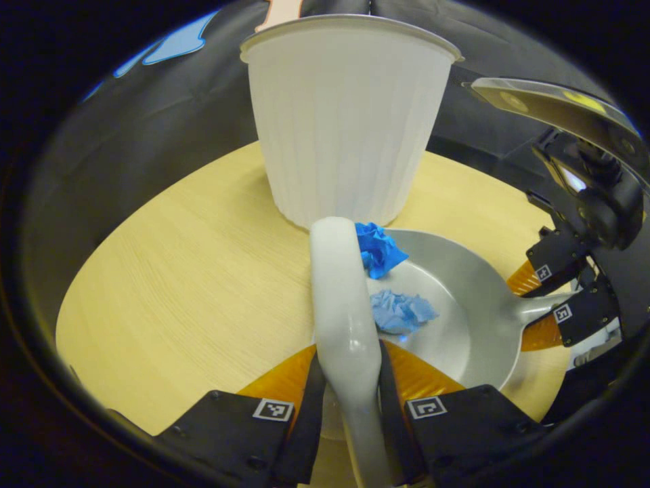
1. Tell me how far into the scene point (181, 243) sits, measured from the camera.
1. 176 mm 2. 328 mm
2. 328 mm
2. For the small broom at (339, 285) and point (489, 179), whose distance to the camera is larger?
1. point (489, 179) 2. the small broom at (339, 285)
1. point (489, 179)
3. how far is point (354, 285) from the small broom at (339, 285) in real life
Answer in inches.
0.4 in
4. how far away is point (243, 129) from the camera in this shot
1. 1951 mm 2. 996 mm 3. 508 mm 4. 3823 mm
3. 508 mm
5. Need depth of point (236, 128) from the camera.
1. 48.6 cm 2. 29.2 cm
1. 48.6 cm
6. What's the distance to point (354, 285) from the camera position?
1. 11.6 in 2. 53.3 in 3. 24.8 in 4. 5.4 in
4. 5.4 in
